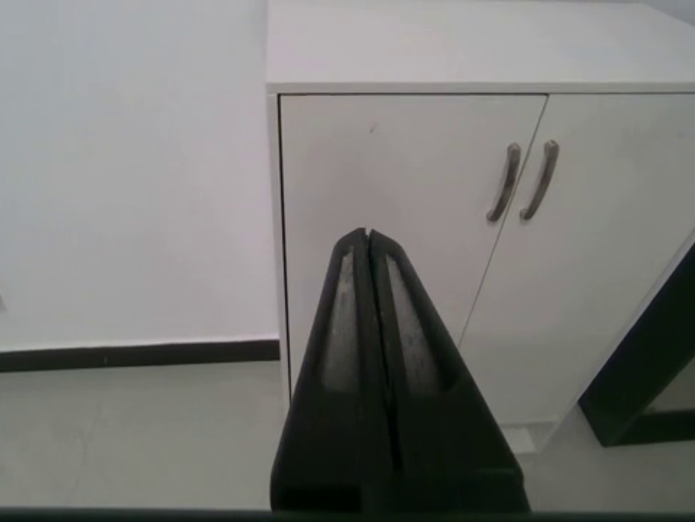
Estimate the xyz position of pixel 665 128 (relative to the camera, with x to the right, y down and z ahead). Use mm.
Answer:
(299, -125, 459)

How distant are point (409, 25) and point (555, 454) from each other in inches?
33.89

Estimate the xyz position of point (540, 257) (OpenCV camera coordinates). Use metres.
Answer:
(0.222, -0.004, 0.557)

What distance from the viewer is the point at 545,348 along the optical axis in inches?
27.09

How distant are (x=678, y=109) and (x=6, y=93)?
0.775m

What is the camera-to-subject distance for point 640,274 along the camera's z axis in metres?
0.602

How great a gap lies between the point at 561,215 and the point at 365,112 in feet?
0.836

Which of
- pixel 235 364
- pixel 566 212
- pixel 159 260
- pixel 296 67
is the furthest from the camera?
pixel 235 364

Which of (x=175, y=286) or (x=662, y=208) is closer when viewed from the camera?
(x=662, y=208)

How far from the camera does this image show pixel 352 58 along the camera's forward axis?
406 millimetres

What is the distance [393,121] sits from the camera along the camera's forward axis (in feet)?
1.338

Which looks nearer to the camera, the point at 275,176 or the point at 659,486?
the point at 275,176

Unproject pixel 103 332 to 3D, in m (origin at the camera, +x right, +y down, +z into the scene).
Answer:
(-0.492, 0.145, 0.935)

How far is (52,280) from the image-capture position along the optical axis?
0.829 meters

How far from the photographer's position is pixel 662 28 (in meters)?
0.554

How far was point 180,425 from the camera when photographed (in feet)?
3.020

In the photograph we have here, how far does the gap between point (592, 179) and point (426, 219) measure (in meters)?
0.172

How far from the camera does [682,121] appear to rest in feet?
1.498

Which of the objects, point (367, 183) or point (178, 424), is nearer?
point (367, 183)

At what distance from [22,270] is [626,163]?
91.0 centimetres

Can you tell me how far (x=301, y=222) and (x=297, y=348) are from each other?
0.649 feet

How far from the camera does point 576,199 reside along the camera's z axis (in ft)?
1.652

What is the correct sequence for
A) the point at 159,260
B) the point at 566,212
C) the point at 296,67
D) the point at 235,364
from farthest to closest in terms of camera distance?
the point at 235,364, the point at 159,260, the point at 566,212, the point at 296,67
